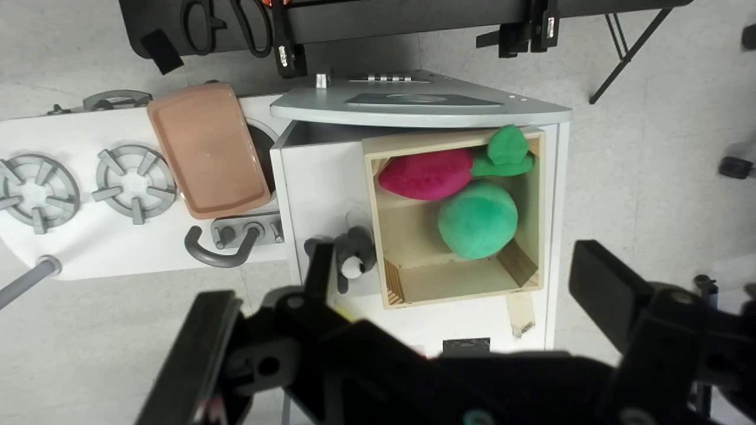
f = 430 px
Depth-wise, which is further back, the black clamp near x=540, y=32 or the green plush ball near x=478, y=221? The more distant is the black clamp.
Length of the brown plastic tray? I make the brown plastic tray about 22.5 cm.
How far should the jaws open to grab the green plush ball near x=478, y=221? About 6.3 cm, judging by the image.
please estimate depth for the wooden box I'd say 41.4 cm.
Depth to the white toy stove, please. 75.6 cm from the camera.
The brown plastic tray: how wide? Just about 15.1 cm.
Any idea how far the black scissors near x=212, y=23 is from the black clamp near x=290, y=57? roughly 9.9 cm
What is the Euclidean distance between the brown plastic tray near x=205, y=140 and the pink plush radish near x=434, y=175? roughly 54.3 cm
